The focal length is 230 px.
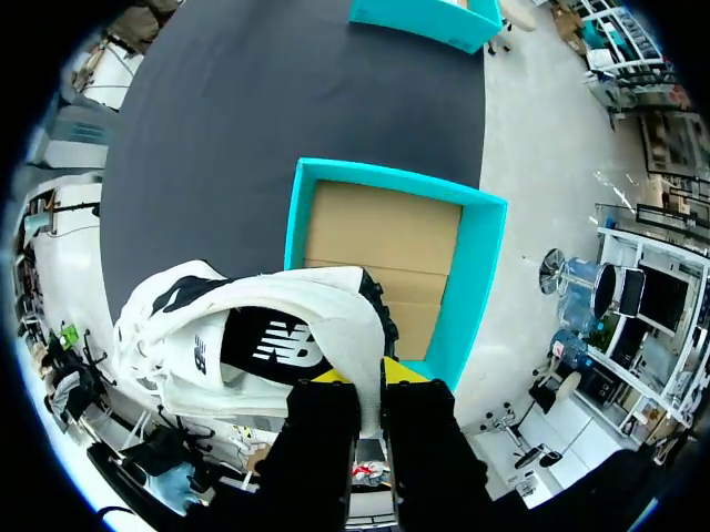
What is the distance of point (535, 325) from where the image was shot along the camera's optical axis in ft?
5.290

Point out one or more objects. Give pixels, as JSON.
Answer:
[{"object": "shoe", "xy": [222, 333]}]

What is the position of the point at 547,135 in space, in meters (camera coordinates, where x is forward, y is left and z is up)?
(1.186, -1.355, 1.064)

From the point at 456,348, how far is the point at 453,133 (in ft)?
1.360

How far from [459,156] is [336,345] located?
443 millimetres

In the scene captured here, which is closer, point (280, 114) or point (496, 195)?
point (280, 114)

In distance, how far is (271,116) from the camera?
1.082 feet

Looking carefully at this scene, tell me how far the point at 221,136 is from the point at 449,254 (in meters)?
0.512

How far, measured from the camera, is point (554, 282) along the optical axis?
57.48 inches

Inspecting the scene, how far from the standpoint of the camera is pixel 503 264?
54.54 inches

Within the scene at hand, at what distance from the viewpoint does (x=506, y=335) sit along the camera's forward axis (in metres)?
1.564

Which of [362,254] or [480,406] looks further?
[480,406]

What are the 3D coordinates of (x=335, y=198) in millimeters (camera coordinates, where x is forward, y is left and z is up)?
(389, 64, 129)

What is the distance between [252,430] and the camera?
1434mm

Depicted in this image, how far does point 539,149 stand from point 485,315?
1.314 m

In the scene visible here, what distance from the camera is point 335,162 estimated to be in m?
0.249

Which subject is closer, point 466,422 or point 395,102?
point 395,102

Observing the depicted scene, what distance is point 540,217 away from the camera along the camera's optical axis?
135.1cm
